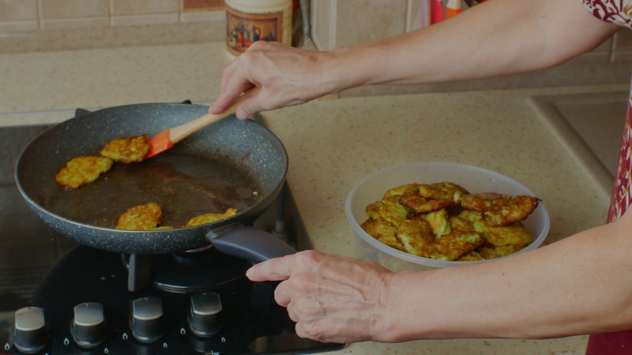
- the pile of fritters at (450, 222) actual length (cm): 15
- est. length of the plastic bowl (cm): 20
